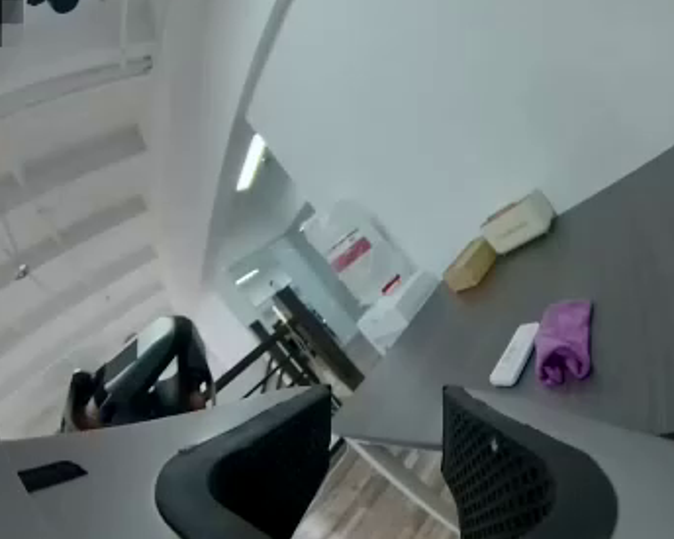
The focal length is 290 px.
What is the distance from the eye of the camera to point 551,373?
0.332 meters

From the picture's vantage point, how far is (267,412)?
8.6 centimetres

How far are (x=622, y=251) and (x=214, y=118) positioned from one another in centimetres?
213.7

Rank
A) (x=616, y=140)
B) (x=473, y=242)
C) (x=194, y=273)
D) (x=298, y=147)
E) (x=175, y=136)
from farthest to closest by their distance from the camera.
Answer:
(x=194, y=273), (x=175, y=136), (x=298, y=147), (x=473, y=242), (x=616, y=140)

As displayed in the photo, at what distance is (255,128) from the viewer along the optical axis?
5.304 feet

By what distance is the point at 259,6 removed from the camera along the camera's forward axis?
1067mm

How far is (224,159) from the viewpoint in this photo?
76.00 inches

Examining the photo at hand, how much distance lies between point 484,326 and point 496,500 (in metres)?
0.635

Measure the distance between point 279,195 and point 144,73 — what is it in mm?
2666

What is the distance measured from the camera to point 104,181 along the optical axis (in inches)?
118.85

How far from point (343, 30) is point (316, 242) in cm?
87.2

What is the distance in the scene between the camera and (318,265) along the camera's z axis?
4640 millimetres

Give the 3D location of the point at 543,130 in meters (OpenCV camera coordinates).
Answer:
(0.603, -0.407, 0.683)

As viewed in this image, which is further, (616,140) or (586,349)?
(616,140)

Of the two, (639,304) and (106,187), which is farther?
(106,187)

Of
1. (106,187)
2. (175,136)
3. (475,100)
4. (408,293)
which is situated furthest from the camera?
(106,187)

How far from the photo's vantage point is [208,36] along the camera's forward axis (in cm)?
140.6

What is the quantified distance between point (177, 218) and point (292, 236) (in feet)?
5.998

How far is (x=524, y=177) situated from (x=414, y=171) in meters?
0.415

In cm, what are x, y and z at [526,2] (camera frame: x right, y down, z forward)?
(49.7, -73.0, 51.8)

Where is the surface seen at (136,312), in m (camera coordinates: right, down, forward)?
(-3.930, 0.885, 5.349)

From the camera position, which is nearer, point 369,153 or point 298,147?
point 369,153

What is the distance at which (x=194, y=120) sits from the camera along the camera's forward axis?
1.950m
